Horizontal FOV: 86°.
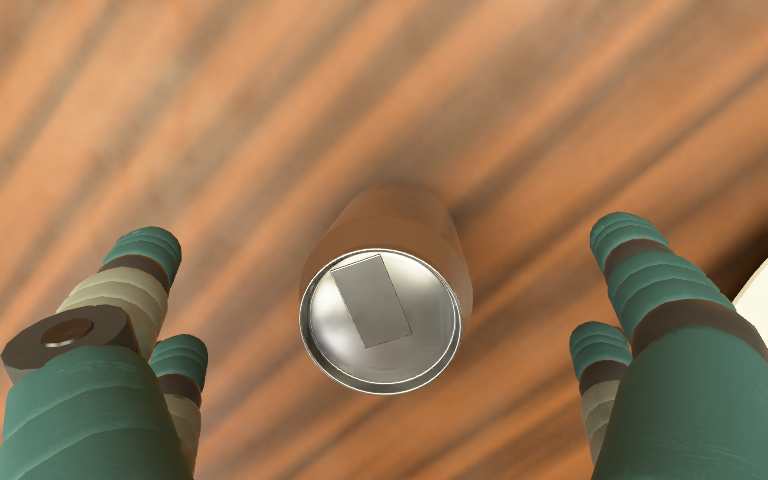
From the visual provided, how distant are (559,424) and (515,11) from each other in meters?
0.193

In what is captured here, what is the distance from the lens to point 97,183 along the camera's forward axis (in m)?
0.194

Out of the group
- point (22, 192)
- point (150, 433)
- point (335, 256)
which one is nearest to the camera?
point (150, 433)

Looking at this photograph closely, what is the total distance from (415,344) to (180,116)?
14.5 cm

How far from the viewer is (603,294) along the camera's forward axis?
0.189 meters

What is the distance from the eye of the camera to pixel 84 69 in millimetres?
179

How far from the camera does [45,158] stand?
0.631ft

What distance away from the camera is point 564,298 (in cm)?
19.1

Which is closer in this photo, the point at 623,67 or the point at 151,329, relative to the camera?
the point at 151,329

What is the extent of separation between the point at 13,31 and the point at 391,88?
164mm

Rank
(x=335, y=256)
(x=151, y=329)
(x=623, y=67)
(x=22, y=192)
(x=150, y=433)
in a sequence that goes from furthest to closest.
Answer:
(x=22, y=192)
(x=623, y=67)
(x=335, y=256)
(x=151, y=329)
(x=150, y=433)

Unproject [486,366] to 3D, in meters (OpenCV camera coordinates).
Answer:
(0.051, 0.062, 0.205)

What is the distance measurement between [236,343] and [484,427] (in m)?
0.135

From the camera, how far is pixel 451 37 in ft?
0.536

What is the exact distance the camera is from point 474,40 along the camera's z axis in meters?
0.163

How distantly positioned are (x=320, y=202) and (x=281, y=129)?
36 mm

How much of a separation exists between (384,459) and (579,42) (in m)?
0.221

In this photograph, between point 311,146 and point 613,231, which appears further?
point 311,146

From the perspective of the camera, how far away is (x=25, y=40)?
17.8 centimetres

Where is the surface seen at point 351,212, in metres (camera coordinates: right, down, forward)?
(-0.010, -0.009, 0.130)

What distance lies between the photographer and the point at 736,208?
173mm

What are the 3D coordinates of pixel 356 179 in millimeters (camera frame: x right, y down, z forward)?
(-12, -27, 183)

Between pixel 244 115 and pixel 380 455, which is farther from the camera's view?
pixel 380 455
